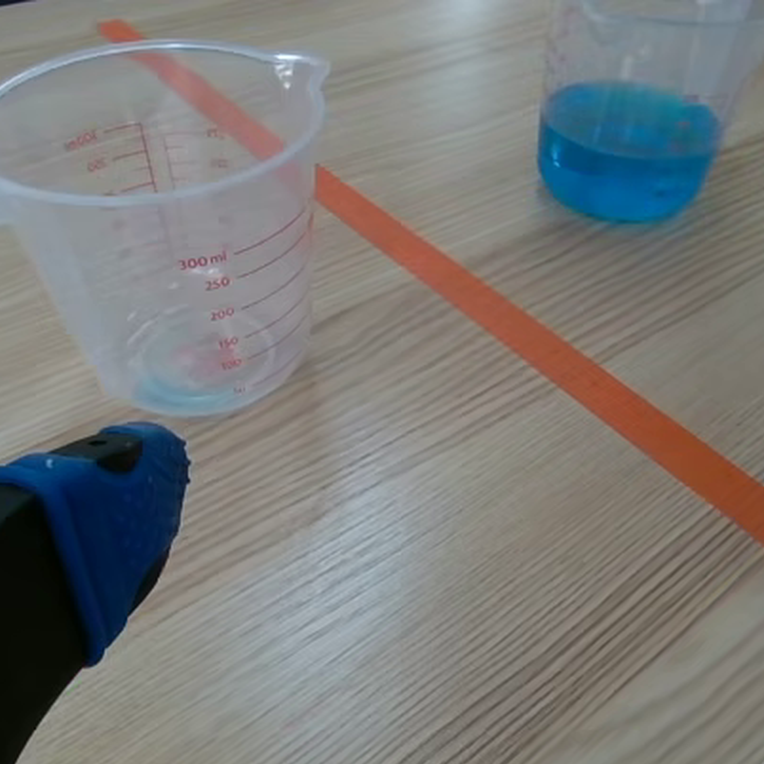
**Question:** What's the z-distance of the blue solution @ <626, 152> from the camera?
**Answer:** 0.305 metres

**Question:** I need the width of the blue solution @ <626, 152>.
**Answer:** 0.073 metres

